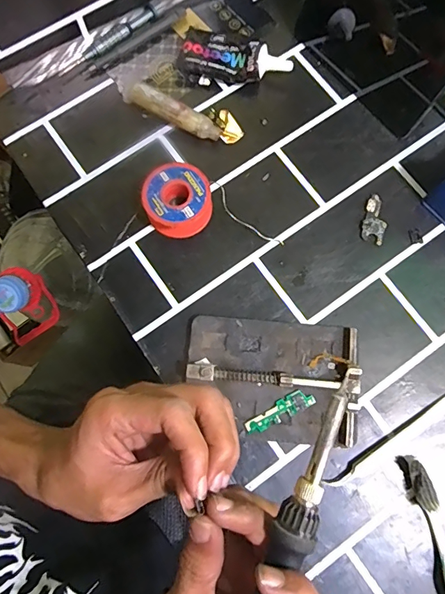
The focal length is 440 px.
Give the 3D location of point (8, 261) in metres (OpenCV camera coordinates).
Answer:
(-0.382, -0.064, 0.778)

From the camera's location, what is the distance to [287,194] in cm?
37.4

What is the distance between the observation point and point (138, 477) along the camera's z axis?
0.235 metres

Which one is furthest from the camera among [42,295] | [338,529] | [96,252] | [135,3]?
[42,295]

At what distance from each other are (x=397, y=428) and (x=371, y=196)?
0.189m

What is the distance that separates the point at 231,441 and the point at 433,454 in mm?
183

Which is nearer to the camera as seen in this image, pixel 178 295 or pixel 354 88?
pixel 178 295

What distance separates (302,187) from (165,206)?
0.399 ft

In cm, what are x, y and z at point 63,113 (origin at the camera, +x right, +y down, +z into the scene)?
(-14.2, -16.4, 38.9)

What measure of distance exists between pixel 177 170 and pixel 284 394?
19.3 centimetres

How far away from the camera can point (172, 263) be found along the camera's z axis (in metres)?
0.359

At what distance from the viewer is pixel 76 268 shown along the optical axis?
31.05 inches

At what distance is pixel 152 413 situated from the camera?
0.216 meters

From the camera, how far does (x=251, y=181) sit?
0.376m

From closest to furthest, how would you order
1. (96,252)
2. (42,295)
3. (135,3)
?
(96,252) → (135,3) → (42,295)

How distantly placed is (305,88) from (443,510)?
0.368m

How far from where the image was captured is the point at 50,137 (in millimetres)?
384

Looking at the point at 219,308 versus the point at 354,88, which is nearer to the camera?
the point at 219,308

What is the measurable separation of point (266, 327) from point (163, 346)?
0.272 feet

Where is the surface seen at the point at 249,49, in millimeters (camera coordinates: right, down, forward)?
(23, -217, 381)

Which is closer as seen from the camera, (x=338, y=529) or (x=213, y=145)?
(x=338, y=529)

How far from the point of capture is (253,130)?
0.386 meters

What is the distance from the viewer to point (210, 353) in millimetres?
333
